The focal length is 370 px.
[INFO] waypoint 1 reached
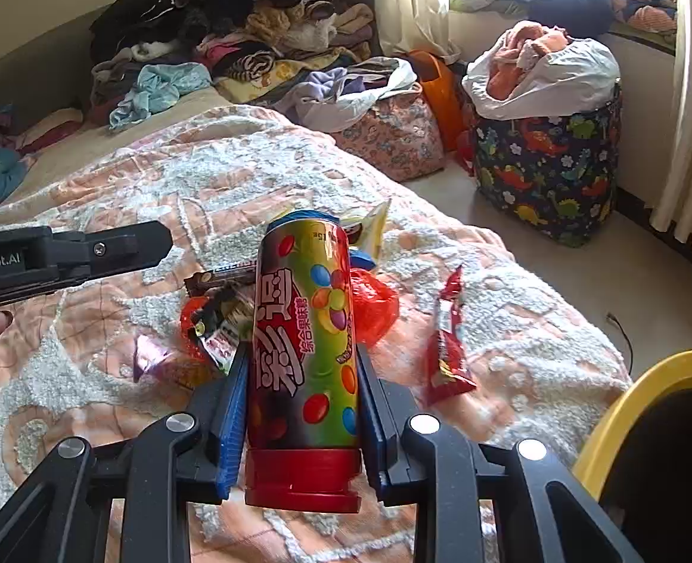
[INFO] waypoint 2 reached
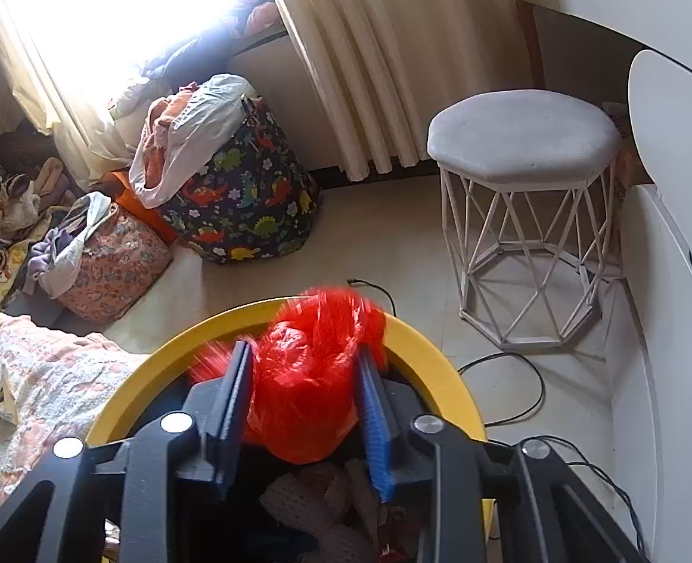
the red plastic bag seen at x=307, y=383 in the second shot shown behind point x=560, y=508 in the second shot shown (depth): 52 mm
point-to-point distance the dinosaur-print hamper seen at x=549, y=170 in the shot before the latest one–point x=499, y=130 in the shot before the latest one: 193 mm
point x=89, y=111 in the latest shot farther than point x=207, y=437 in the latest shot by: 1166 mm
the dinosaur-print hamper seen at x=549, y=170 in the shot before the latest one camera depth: 892 mm
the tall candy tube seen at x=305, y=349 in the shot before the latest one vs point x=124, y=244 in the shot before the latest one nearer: the tall candy tube seen at x=305, y=349 in the shot before the latest one
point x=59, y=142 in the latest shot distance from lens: 1332 mm
